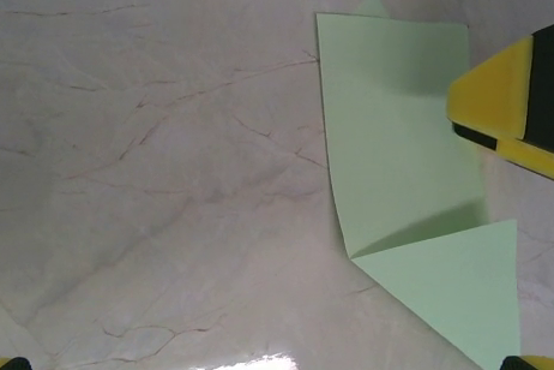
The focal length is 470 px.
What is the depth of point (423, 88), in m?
0.221
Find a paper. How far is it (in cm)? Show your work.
Location: (401, 166)
Edges: (374, 2), (457, 348)
Span in pixels = sqrt((457 - 374)^2 + (348 - 2)^2) = 356 px
Actual span ≈ 17.1 cm
Depth = focal length * actual span / span in pixels = 470 * 17.1 / 356 = 22.6 cm
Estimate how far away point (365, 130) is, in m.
0.205
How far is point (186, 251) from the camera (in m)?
0.166
